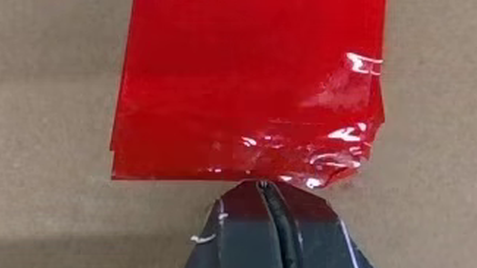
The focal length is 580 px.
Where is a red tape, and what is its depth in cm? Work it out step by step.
Position in the image: (253, 56)
Edges: (125, 51), (383, 62)
Size in the image = √((383 - 125)² + (62 - 51)²) = 258 px
True size ≈ 4.6 cm
Depth = focal length × true size / size in the image = 580 × 4.6 / 258 = 10.3 cm
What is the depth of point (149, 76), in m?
0.10
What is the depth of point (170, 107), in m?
0.10
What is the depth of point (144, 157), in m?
0.10
